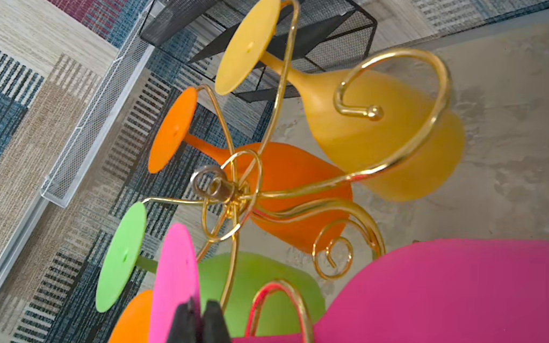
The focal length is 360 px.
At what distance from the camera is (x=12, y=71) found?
0.639m

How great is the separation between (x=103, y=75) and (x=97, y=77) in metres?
0.015

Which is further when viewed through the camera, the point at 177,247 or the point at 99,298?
the point at 99,298

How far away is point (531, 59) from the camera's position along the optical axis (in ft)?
1.623

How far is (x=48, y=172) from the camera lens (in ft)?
2.292

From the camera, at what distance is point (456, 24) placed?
60.6 centimetres

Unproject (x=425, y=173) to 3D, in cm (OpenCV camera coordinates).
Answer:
(10.2, -0.2, 28.9)

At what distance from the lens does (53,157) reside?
2.309 ft

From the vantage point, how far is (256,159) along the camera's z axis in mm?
222

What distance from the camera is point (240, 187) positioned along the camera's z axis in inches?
8.71

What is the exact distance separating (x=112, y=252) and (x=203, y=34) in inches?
27.12

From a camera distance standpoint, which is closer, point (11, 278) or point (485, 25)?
point (485, 25)

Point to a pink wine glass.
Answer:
(496, 330)

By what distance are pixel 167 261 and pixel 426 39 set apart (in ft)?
2.099

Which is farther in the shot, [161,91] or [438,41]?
[161,91]

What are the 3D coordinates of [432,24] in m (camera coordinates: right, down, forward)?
(0.246, -0.225, 0.624)

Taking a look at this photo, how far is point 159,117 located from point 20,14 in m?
0.369

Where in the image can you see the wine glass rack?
[217, 190]

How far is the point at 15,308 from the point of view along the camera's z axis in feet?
2.249
